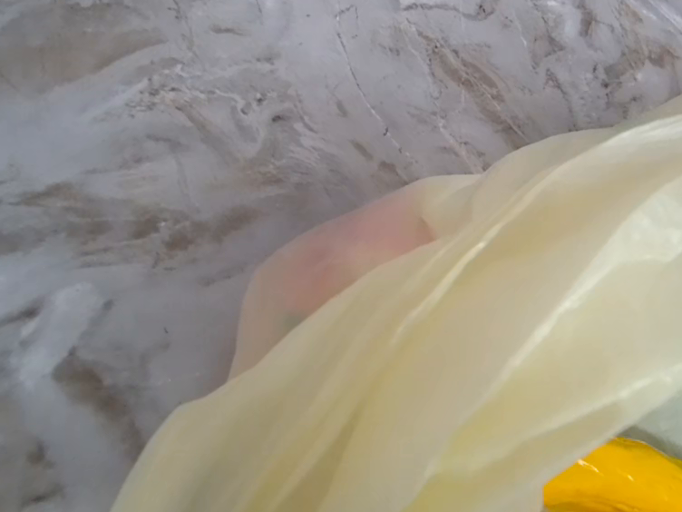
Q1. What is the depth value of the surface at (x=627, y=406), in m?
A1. The surface at (x=627, y=406) lies at roughly 0.10 m from the camera.

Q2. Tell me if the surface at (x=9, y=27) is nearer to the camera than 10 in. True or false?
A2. True.

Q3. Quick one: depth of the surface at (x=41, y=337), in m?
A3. Measured from the camera, the surface at (x=41, y=337) is 0.16 m away.

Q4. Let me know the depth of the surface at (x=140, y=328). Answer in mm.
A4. In camera coordinates, the surface at (x=140, y=328) has a depth of 172 mm.

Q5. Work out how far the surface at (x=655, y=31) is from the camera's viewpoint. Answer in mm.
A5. The estimated depth of the surface at (x=655, y=31) from the camera is 346 mm.

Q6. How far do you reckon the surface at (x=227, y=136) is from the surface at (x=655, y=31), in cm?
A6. The Euclidean distance from the surface at (x=227, y=136) to the surface at (x=655, y=31) measures 28 cm.

